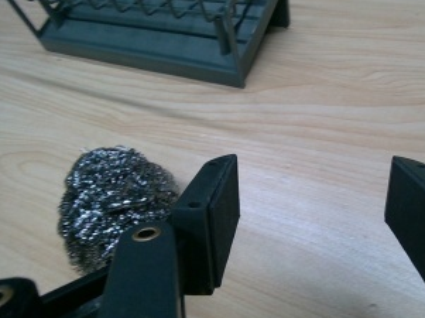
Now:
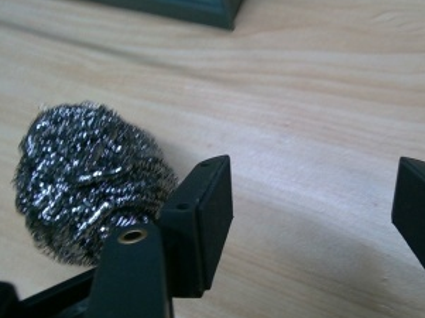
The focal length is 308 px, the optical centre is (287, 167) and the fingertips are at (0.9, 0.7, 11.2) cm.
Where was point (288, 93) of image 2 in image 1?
[290, 140]
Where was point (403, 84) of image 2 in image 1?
[390, 132]
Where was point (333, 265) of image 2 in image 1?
[326, 290]
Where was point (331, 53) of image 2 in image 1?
[327, 106]
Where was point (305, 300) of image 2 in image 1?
out of view
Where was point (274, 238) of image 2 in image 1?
[274, 265]
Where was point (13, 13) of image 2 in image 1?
[61, 75]
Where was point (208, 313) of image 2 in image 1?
out of view
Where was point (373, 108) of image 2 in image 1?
[364, 152]
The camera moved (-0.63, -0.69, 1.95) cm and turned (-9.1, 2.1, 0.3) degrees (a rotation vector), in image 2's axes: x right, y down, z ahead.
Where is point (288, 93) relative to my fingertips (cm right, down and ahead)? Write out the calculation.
Match in image 1: (290, 140)
Lens distortion: small
With the camera's turn undone = (290, 140) rotated by (9.1, -2.1, -0.3) degrees = (278, 90)
Shift in x = 278 - 288 = -10 px
Pixels from centre = 278 - 287 = -9 px
Depth = (focal length * move right - pixels from centre * move ahead) / shift = (308 * (-0.63) - (-9) * 1.95) / (-10) = (-194.04 - (-17.55)) / (-10) = -176.49 / (-10) = 17.6 cm
Right of the camera = (x - centre x) * depth / focal length = (288 - 287) * 17.6 / 308 = 0.1 cm
Down from the camera = (y - centre y) * depth / focal length = (93 - 167) * 17.6 / 308 = -4.2 cm
From the fingertips = (right, down, depth) - fingertips = (0.1, -4.2, 17.6) - (0.9, 0.7, 11.2) = (-0.8, -4.9, 6.4) cm
Would closing now pinch that exact spot? no
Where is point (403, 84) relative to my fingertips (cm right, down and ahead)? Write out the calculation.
Match in image 1: (390, 132)
Lens distortion: small
With the camera's turn undone = (390, 132) rotated by (9.1, -2.1, -0.3) degrees = (380, 81)
Shift in x = 380 - 403 = -23 px
Pixels from centre = 380 - 287 = 93 px
Depth = (focal length * move right - pixels from centre * move ahead) / shift = (308 * (-0.63) - 93 * 1.95) / (-23) = (-194.04 - 181.35) / (-23) = -375.39 / (-23) = 16.3 cm
Right of the camera = (x - centre x) * depth / focal length = (403 - 287) * 16.3 / 308 = 6.1 cm
Down from the camera = (y - centre y) * depth / focal length = (84 - 167) * 16.3 / 308 = -4.4 cm
From the fingertips = (right, down, depth) - fingertips = (6.1, -4.4, 16.3) - (0.9, 0.7, 11.2) = (5.2, -5.1, 5.1) cm
Would closing now pinch that exact spot? no
